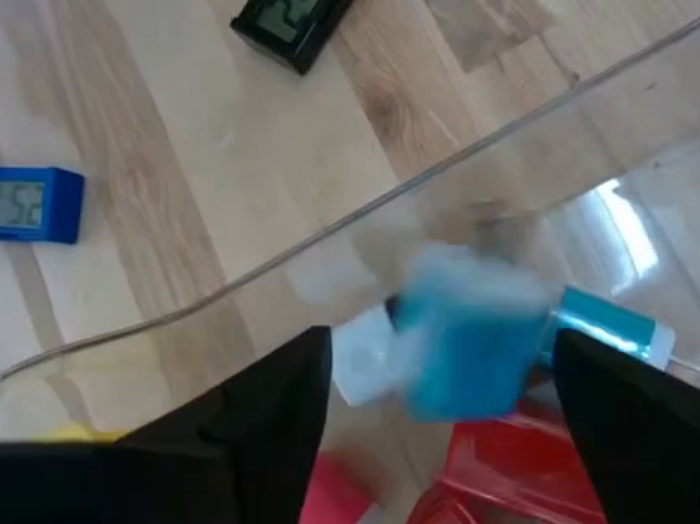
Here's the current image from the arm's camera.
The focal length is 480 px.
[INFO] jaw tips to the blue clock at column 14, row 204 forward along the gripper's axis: 12.7 cm.
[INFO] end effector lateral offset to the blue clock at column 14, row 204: 19.4 cm left.
